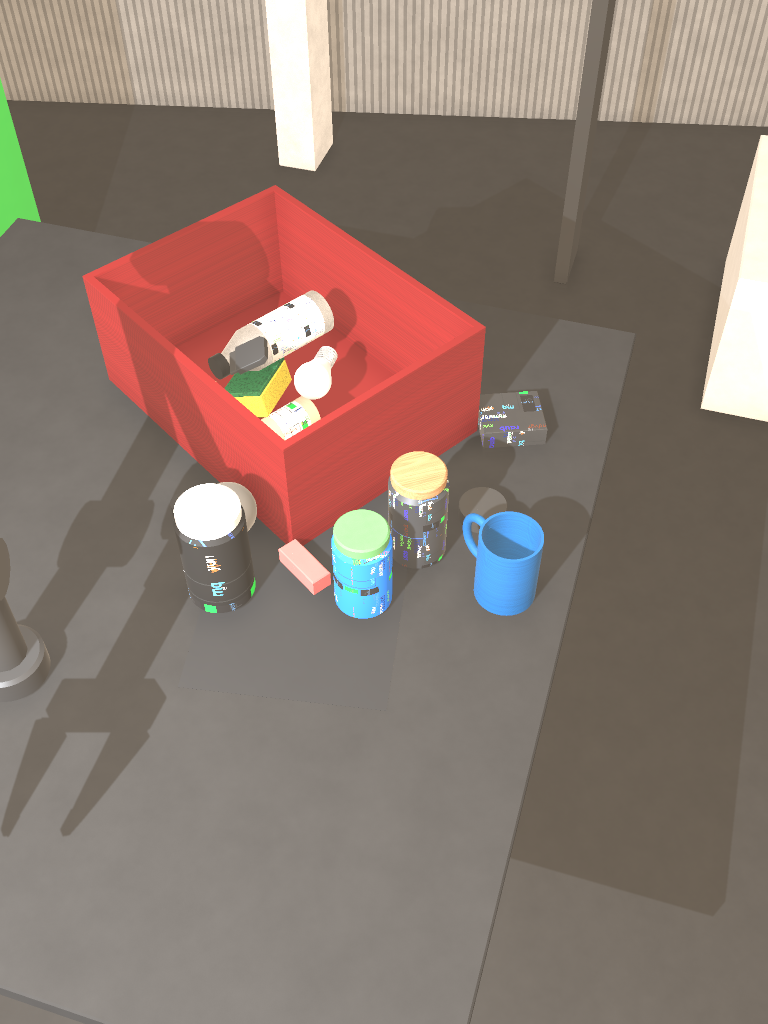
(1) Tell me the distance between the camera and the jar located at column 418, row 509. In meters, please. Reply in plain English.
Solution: I'd estimate 1.17 meters.
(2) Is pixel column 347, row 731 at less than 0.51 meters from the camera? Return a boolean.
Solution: False
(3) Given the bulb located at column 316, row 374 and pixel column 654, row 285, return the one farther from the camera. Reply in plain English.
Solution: Pixel column 654, row 285 is the more distant one.
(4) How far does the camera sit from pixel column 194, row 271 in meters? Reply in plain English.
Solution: It's roughly 1.45 meters from the lens.
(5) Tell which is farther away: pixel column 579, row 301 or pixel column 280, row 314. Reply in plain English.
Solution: Pixel column 579, row 301 is deeper.
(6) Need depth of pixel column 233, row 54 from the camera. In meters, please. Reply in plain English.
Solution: That's 3.38 meters.
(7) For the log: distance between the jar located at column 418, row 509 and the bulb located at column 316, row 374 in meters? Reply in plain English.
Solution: I get 0.27 meters.
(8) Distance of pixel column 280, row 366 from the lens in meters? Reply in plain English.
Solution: 1.39 meters, roughly.
